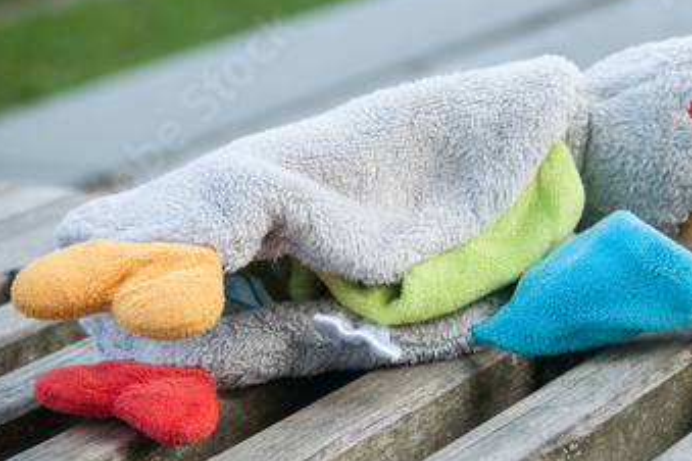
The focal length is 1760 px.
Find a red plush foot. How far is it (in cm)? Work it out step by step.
Pixel: (135, 396)
Opposite edges: (37, 382), (215, 411)
Size in the image = √((215 - 37)² + (411 - 382)²) = 180 px
Physical size ≈ 6.0 cm
Distance = focal length · physical size / size in the image = 1760 · 6.0 / 180 = 58.7 cm
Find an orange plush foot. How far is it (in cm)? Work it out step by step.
Pixel: (127, 286)
Opposite edges: (15, 282), (223, 290)
Size in the image = √((223 - 15)² + (290 - 282)²) = 208 px
Physical size ≈ 6.6 cm
Distance = focal length · physical size / size in the image = 1760 · 6.6 / 208 = 55.8 cm
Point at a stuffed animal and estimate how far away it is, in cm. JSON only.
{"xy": [429, 225], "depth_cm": 61.4}
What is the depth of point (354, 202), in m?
0.608
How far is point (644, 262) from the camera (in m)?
0.596
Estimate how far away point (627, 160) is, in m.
0.639
